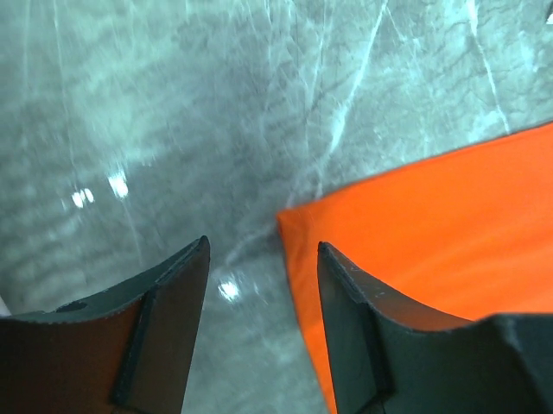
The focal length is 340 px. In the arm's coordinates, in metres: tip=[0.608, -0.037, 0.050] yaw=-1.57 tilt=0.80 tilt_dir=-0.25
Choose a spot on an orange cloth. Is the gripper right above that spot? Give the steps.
Orange cloth: pixel (452, 228)
Where the gripper would land: (249, 236)
Offset right in the image ≈ 0.130 m
Offset up in the image ≈ 0.000 m
Image right, in the arm's axes = (cos(yaw), sin(yaw)) = (cos(-1.57), sin(-1.57)) = (0.001, -1.000)
Image up, in the arm's axes = (-sin(yaw), cos(yaw)) = (1.000, 0.001)
Move = offset right × image right + offset up × image up = 0.130 × (0.001, -1.000) + 0.000 × (1.000, 0.001) = (0.000, -0.130) m
Target = tip + move = (0.608, -0.037) + (0.000, -0.130) = (0.608, -0.167) m
Distance to move = √(0.000² + (-0.130)²) = 0.130 m
Lined up (within 0.02 m)? 0.130 ≥ 0.02, so no
